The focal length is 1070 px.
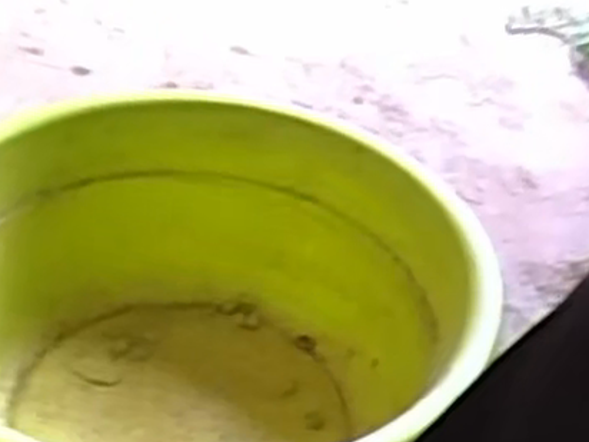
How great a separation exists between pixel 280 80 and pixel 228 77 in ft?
0.244

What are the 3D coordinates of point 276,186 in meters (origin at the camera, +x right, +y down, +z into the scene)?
(-0.016, -0.031, 0.970)

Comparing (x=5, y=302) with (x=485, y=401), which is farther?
(x=5, y=302)

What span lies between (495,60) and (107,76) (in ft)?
1.711

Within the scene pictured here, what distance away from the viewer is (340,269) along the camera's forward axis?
38.47 inches

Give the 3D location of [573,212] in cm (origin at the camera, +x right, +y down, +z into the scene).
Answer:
(31.3, -1.0, 120.3)

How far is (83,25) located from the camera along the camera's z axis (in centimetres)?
140.1

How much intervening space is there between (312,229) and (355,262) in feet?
0.164

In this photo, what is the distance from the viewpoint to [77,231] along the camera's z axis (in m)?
0.957

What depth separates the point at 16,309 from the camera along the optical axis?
3.087ft

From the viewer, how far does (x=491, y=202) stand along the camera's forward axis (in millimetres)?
1193

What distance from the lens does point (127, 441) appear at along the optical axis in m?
0.881

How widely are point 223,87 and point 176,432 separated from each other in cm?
65.9

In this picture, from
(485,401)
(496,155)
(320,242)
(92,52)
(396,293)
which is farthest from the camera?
(92,52)

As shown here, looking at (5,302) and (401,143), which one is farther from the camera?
(401,143)

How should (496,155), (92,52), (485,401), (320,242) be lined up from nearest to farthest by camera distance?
1. (485,401)
2. (320,242)
3. (496,155)
4. (92,52)

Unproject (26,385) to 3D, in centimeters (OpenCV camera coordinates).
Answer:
(-23.1, 14.1, 91.9)

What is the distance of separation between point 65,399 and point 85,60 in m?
0.662

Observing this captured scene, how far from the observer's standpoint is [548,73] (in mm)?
1444

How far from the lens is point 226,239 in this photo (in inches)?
39.22

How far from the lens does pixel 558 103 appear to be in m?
1.388

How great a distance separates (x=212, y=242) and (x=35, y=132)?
19.3 centimetres
